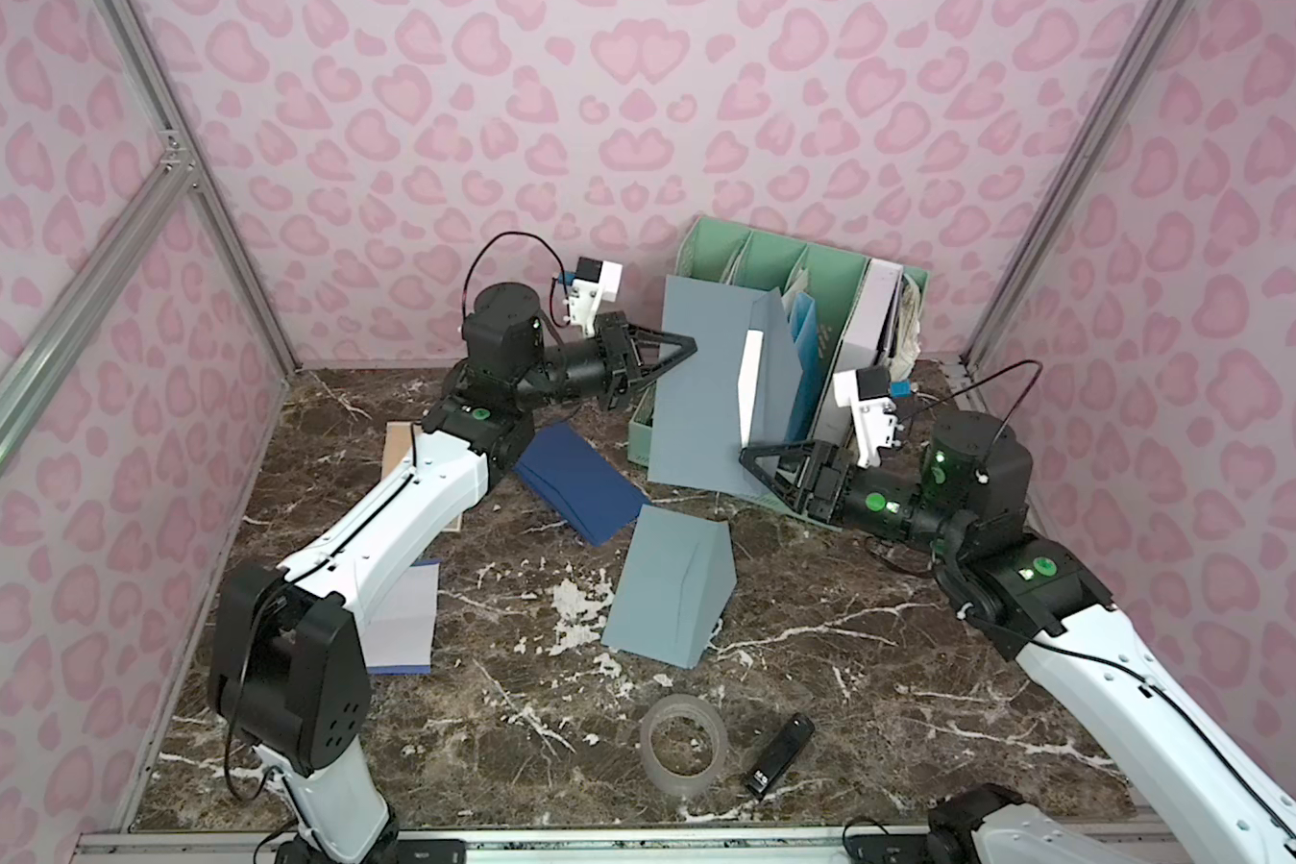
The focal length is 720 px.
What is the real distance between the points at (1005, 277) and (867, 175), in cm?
31.1
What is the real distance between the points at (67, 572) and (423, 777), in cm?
44.5
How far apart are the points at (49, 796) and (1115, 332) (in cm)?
137.1
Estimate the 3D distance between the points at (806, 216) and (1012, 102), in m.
0.287
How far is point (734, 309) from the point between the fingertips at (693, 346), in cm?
6.2
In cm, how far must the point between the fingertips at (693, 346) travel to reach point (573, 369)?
13.1
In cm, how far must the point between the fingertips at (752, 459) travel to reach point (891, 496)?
13.6
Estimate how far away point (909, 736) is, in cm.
84.4
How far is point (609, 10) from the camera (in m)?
0.858
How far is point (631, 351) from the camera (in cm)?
68.6
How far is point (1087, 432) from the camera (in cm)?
101.4
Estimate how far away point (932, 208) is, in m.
1.054
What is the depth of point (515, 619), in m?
0.940
